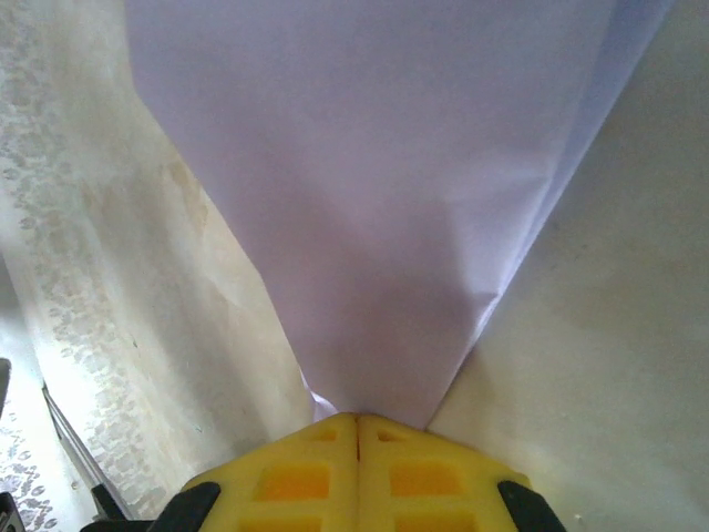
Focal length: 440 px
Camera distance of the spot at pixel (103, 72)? About 5.4 in.
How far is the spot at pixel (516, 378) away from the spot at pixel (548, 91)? About 1.6 in.
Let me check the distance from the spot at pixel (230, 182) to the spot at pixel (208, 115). About 0.6 in.
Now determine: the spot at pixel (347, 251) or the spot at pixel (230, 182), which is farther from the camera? The spot at pixel (230, 182).
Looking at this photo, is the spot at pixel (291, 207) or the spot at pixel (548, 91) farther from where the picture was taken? The spot at pixel (291, 207).
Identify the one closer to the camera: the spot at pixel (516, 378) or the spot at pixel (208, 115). The spot at pixel (516, 378).
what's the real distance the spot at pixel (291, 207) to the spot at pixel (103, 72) About 3.8 in.
